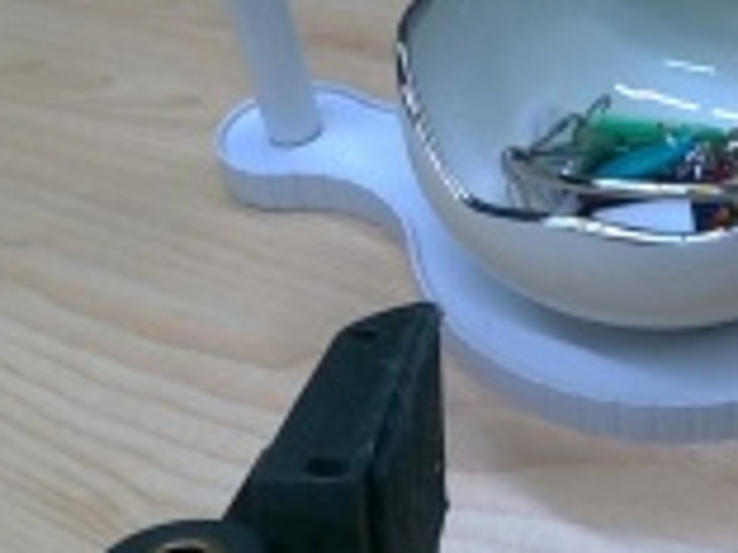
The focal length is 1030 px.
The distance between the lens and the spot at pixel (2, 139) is 45.1 centimeters.
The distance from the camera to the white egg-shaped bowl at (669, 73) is 30.7 centimeters.
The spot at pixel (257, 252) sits 36.3 centimeters from the camera.
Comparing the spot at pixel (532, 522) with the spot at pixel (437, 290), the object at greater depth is the spot at pixel (437, 290).
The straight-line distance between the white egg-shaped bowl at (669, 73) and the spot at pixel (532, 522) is 14.3 centimeters.
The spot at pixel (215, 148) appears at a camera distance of 38.6 centimeters.
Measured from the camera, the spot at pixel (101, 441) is 31.4 centimeters away.
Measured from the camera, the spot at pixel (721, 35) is 29.8 centimeters away.
